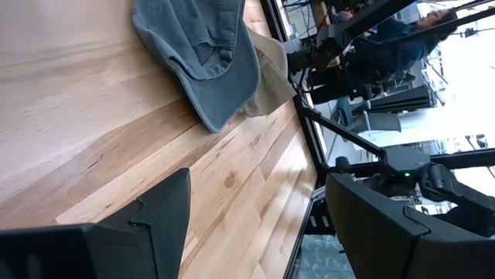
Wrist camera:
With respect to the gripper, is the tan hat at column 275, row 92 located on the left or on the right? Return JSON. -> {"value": "right"}
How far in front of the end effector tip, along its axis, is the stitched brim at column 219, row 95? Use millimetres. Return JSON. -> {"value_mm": 309}
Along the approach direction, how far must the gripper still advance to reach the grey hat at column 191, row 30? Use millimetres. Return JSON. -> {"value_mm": 295}
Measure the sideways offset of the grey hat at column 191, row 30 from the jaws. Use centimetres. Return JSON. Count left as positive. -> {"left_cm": 9.4}
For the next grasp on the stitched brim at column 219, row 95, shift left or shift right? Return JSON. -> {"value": "left"}
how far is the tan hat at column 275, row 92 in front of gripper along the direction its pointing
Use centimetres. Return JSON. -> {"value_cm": 38.4}
